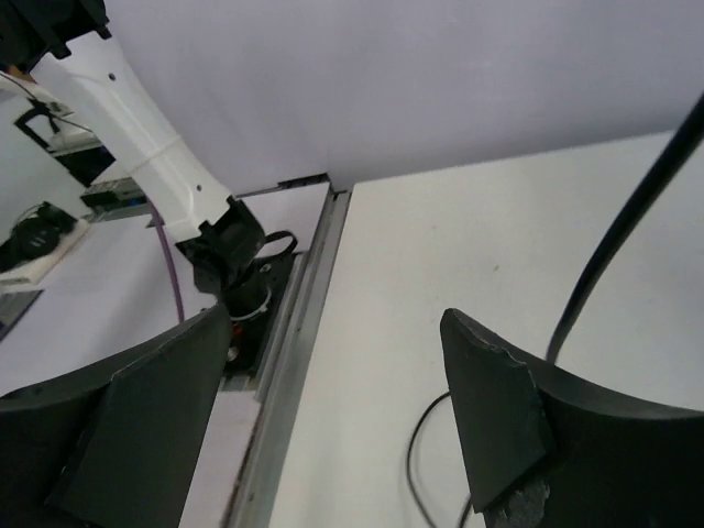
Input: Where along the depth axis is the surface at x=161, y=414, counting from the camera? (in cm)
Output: 9.8 centimeters.
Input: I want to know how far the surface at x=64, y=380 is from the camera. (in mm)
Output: 85 millimeters.
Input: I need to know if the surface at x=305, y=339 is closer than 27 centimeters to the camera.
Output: Nope.
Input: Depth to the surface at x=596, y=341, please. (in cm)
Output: 39.7 centimeters.
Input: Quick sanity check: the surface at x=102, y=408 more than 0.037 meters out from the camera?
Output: Yep.
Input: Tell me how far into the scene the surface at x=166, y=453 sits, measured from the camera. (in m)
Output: 0.101 meters.
